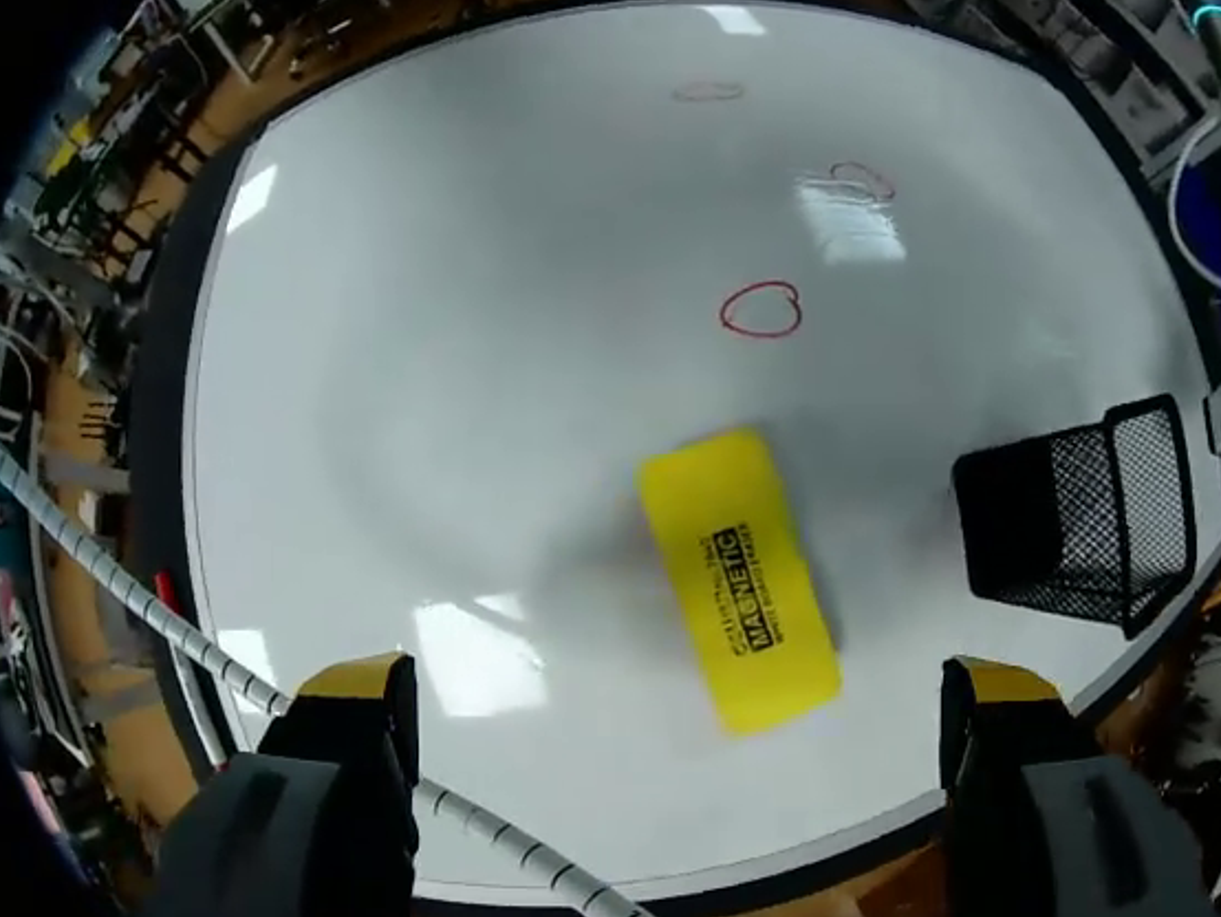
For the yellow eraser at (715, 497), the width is 4.5 cm.
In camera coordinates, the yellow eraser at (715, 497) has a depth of 15.8 cm.
